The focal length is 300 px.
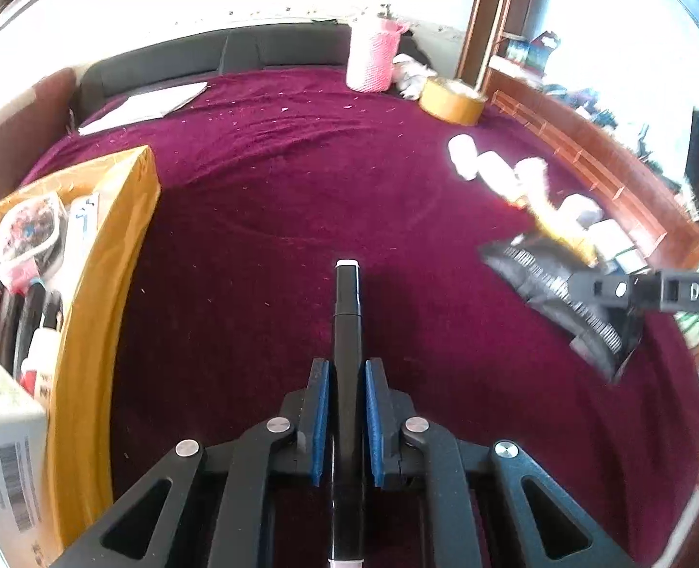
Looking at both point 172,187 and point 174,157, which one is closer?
point 172,187

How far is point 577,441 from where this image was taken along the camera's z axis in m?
0.115

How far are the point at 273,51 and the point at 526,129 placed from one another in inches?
45.03

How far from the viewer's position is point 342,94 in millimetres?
404

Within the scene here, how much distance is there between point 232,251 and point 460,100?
409 mm

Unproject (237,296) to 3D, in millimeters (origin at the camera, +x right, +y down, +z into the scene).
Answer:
(-60, 6, 151)

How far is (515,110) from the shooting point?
93.9cm

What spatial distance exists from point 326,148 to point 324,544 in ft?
0.978

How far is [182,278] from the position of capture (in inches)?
6.04

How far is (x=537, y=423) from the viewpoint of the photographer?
123 millimetres

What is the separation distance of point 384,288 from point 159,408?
0.134 m

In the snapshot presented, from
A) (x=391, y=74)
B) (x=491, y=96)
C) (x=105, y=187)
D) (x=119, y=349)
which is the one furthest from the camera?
(x=491, y=96)

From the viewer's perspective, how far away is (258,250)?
0.570 ft

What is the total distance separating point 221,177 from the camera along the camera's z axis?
0.221m

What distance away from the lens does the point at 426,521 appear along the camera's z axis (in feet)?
0.146

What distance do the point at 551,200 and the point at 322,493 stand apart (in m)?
0.370

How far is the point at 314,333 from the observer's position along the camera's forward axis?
144mm

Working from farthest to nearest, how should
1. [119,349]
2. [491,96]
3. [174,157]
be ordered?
[491,96] → [174,157] → [119,349]

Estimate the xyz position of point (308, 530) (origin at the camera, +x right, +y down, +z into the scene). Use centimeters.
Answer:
(-1.6, 9.6, 8.5)

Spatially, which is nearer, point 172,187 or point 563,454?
point 563,454

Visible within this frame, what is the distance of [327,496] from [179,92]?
58.4 cm

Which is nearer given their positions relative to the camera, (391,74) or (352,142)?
(352,142)

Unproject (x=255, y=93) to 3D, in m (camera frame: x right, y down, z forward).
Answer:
(-0.144, -0.300, 0.378)
